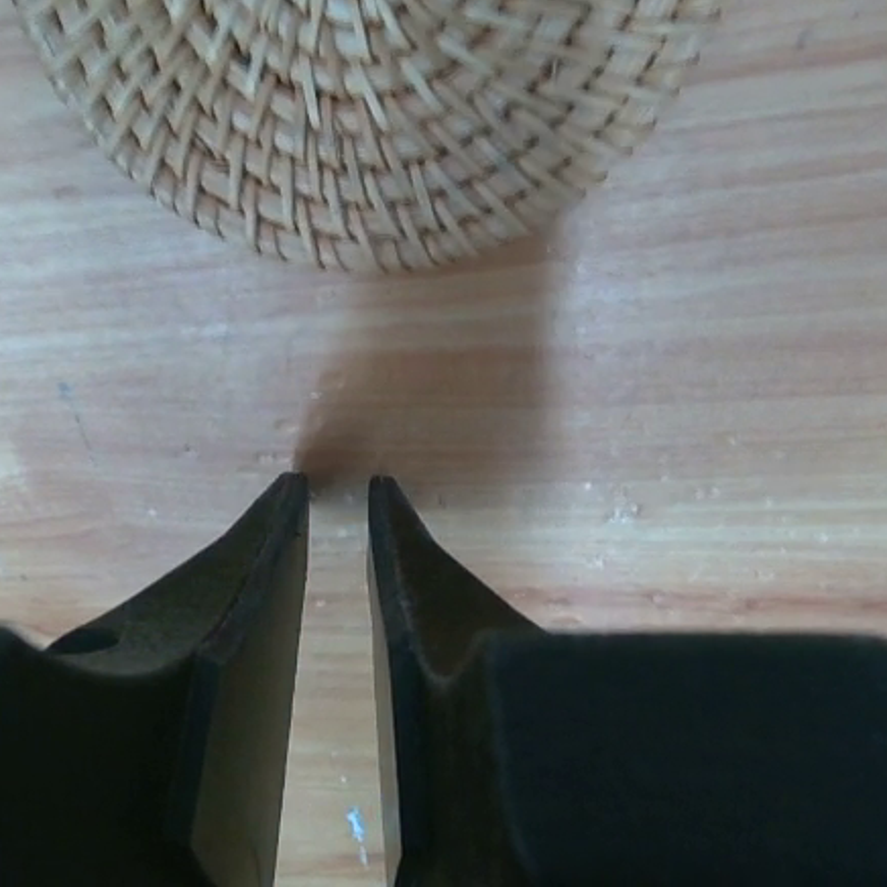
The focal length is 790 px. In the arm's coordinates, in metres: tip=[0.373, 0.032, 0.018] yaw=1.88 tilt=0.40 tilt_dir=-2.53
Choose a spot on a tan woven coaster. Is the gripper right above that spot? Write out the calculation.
Tan woven coaster: at (346, 88)
Spot straight below the gripper: (338, 490)
Gap right in the picture: about 0.003 m
Gap up in the picture: about 0.072 m
Picture right, in the arm's axes = (cos(yaw), sin(yaw)) = (cos(1.88), sin(1.88)) = (-0.304, 0.953)
Picture up, in the arm's axes = (-sin(yaw), cos(yaw)) = (-0.953, -0.304)
Move = gap right * picture right + gap up * picture up = 0.003 * (-0.304, 0.953) + 0.072 * (-0.953, -0.304) = (-0.070, -0.019) m
New position = tip + move = (0.373, 0.032) + (-0.070, -0.019) = (0.303, 0.013) m
Length of the move = sqrt((-0.070)^2 + (-0.019)^2) = 0.073 m
Lined up (within 0.02 m)? 0.073 >= 0.02, so no
